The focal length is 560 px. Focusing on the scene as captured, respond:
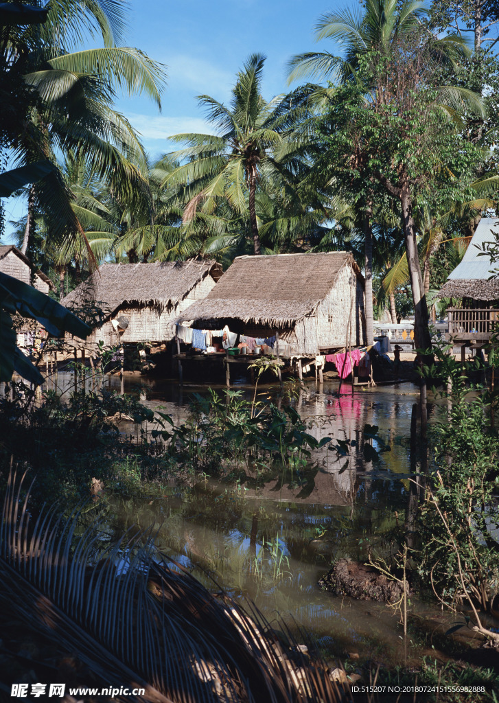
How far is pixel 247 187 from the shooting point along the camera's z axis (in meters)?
23.0

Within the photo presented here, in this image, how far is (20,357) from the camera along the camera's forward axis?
472 centimetres

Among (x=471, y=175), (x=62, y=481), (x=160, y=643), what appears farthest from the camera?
(x=471, y=175)

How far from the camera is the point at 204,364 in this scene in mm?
22531

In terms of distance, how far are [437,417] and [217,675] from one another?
11.0 metres

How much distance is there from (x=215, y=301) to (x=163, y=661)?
20.2m

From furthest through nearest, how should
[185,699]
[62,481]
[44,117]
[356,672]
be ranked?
1. [44,117]
2. [62,481]
3. [356,672]
4. [185,699]

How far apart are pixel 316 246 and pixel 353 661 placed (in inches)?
1098

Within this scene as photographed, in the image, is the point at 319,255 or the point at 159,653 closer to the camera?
the point at 159,653

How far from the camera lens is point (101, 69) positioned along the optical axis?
10.6 metres

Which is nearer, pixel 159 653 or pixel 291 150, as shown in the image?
pixel 159 653

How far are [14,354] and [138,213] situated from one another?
895 centimetres

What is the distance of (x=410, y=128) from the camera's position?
16734 millimetres

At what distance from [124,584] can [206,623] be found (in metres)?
0.38

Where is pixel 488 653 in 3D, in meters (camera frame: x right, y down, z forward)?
(1.44, 1.82, 3.38)

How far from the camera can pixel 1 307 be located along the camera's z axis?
145 inches

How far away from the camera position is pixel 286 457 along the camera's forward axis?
7.62m

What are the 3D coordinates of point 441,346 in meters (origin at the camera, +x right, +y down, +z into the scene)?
(1.77, -0.05, 5.17)

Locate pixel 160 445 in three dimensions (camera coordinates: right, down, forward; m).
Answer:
(-1.25, 1.34, 7.95)

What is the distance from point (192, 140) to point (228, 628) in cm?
2246

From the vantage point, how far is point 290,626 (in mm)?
3830

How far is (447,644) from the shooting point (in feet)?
11.7

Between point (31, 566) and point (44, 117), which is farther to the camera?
point (44, 117)
